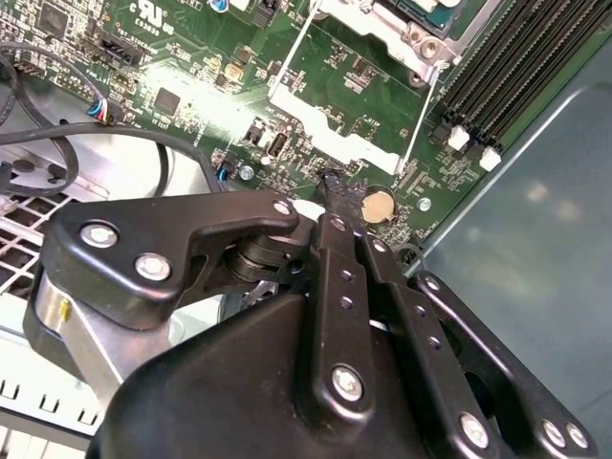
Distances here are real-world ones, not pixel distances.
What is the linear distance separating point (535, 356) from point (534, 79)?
0.127 m

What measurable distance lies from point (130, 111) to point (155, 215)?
0.443ft

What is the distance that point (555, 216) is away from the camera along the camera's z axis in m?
0.154

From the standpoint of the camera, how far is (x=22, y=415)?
0.618 feet

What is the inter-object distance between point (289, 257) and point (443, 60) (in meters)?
0.124

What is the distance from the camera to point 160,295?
0.067 meters

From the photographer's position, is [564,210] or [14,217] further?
[14,217]

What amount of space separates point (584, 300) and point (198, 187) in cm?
19.5

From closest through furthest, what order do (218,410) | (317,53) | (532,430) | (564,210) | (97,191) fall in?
(218,410), (532,430), (564,210), (317,53), (97,191)

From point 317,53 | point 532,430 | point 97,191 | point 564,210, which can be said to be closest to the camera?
point 532,430

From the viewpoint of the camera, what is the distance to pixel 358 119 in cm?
19.2

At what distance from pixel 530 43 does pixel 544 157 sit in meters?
0.052

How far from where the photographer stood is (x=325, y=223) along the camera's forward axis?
0.398 ft

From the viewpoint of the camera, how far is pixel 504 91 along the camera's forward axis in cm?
18.1

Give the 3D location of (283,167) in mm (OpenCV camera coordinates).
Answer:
(-11, -32, 206)

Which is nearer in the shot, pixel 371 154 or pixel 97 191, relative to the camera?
pixel 371 154

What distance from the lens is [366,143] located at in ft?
0.649

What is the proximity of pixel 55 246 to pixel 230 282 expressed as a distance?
1.95 inches

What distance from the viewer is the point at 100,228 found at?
7.3 centimetres

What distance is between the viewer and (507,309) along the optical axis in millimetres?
151

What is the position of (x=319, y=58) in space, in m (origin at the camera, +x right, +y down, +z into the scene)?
(0.007, -0.079, 0.178)

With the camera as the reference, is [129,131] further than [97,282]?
Yes

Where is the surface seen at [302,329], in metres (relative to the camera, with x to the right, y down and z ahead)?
(0.000, 0.021, 0.078)
